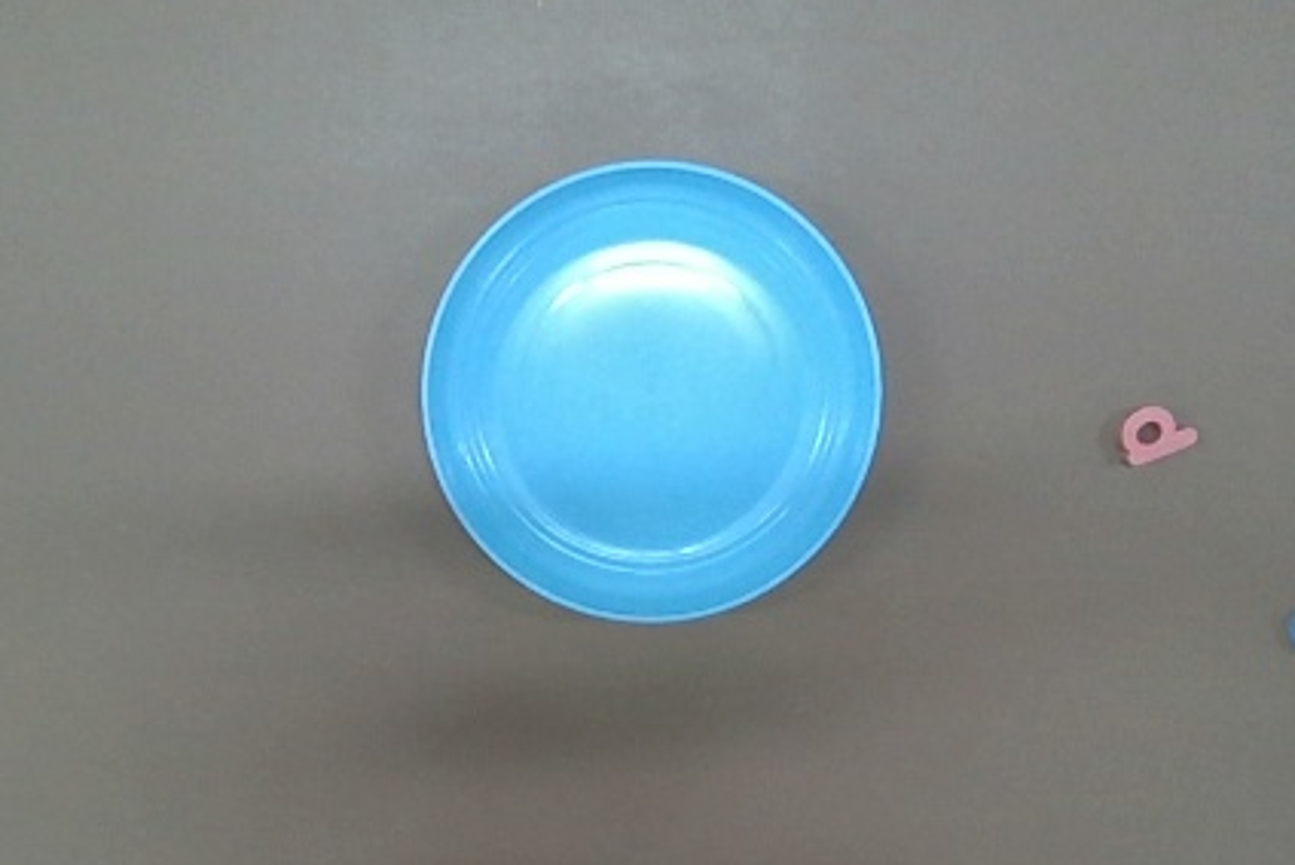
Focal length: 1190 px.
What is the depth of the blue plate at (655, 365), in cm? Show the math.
Physical size ≈ 19.7 cm
Edges: (652, 163), (652, 622)
Size in pixels = 622 - 163 = 459 px
Distance from the camera = focal length · physical size / size in pixels = 1190 · 19.7 / 459 = 51.1 cm
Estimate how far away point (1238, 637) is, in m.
0.565
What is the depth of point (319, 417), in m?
0.531
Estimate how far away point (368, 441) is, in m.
0.534
